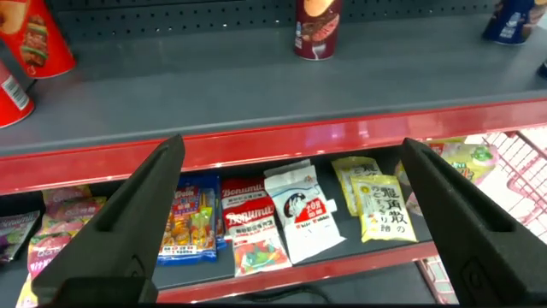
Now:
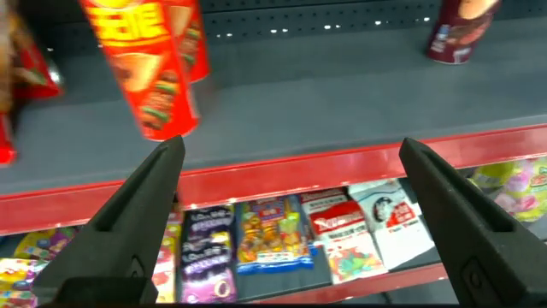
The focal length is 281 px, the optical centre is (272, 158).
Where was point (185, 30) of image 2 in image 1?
[29, 26]
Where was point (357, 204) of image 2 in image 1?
[271, 200]
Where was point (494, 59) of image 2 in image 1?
[358, 56]
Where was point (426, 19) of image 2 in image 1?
hidden
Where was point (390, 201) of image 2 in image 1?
[303, 197]
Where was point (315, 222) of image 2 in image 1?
[227, 216]
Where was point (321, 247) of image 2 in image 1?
[230, 241]
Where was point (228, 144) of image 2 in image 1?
[42, 134]
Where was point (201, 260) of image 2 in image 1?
hidden
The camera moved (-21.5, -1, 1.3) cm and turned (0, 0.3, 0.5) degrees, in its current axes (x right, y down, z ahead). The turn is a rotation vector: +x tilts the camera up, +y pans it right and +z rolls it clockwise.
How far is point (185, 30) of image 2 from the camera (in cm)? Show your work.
Same point in image 1: (29, 26)
Lens distortion: small
Without the rotation = (29, 26) rotated by (0, -0.3, -0.5) degrees = (25, 28)
Shift in x = 25 - 185 = -160 px
Pixels from centre = 25 - 272 = -247 px
Depth = (focal length * move right - pixels from centre * move ahead) / shift = (281 * (-21.5) - (-247) * 1.3) / (-160) = (-6041.5 - (-321.1)) / (-160) = -5720.4 / (-160) = 35.8 cm
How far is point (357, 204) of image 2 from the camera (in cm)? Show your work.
Same point in image 1: (271, 200)
Lens distortion: small
Without the rotation = (271, 200) rotated by (0, -0.3, -0.5) degrees = (270, 200)
Shift in x = 270 - 357 = -87 px
Pixels from centre = 270 - 272 = -2 px
Depth = (focal length * move right - pixels from centre * move ahead) / shift = (281 * (-21.5) - (-2) * 1.3) / (-87) = (-6041.5 - (-2.6)) / (-87) = -6038.9 / (-87) = 69.4 cm
